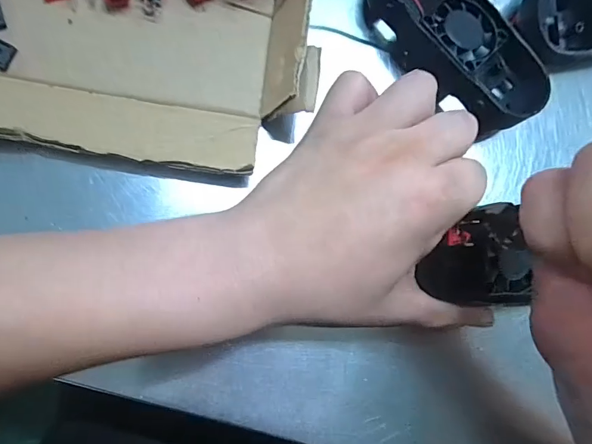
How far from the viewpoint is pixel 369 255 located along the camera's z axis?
15.6 cm

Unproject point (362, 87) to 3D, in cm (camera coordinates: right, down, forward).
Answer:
(3.0, -6.3, 18.9)

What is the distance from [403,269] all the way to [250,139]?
102mm

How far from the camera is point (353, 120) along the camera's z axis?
17.9 cm

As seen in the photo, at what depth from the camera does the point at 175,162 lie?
187mm

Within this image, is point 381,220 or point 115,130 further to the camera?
point 115,130

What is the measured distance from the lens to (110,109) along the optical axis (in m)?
0.191

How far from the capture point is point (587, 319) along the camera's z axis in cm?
14.2

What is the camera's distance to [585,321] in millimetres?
143

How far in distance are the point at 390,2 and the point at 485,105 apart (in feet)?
0.242

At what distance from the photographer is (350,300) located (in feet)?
0.525

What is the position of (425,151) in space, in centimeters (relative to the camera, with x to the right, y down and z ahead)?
(5.3, -2.9, 17.0)

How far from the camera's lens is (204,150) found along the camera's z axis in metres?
0.193

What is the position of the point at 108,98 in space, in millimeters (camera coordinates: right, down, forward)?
(-101, -65, 194)

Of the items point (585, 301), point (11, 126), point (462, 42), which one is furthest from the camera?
point (462, 42)

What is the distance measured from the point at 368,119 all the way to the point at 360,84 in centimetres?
2.3

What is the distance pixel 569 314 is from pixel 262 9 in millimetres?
204

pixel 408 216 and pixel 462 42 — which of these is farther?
pixel 462 42

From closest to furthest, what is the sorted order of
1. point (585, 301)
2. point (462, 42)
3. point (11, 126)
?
point (585, 301)
point (11, 126)
point (462, 42)

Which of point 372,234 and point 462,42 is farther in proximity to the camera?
point 462,42

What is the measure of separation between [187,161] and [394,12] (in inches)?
5.36

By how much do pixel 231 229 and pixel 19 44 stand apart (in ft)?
0.493

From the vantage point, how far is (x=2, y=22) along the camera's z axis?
0.184 metres
